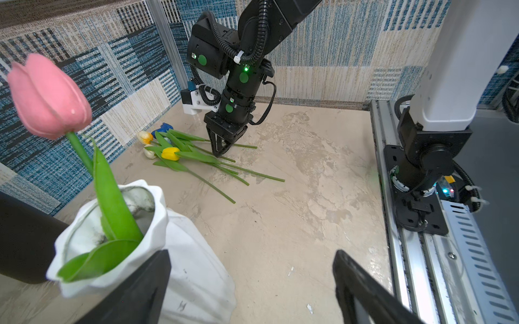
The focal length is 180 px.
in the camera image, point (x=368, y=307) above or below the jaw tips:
Below
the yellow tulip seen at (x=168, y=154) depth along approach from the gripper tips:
37.4 centimeters
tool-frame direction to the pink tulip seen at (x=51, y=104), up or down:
Up
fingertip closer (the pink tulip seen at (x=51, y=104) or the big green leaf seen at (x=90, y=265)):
The big green leaf
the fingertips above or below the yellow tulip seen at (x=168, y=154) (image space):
Below
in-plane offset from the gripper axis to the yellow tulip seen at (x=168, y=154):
20.8 centimeters to the left / 12.4 centimeters down
